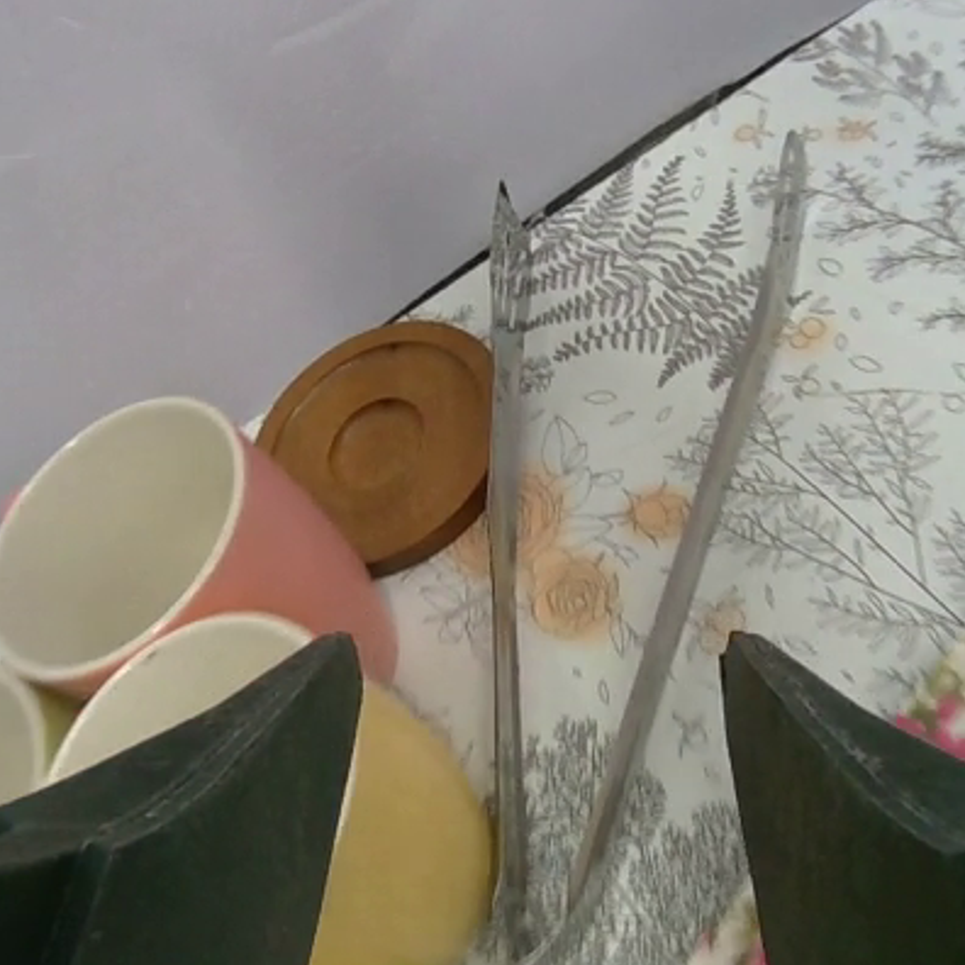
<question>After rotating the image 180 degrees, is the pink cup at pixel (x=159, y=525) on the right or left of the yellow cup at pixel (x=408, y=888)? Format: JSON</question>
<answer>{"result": "right"}</answer>
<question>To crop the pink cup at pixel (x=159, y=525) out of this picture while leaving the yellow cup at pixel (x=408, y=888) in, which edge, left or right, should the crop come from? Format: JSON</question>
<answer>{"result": "left"}</answer>
